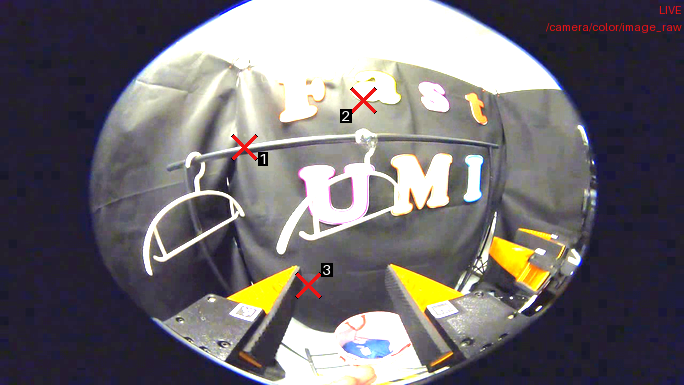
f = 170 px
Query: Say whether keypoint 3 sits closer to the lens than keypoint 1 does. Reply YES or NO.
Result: NO.
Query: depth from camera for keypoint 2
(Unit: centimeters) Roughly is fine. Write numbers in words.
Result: Sixty-five centimetres.
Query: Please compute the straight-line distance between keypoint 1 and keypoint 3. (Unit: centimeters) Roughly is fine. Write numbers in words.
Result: Seventy-seven centimetres.
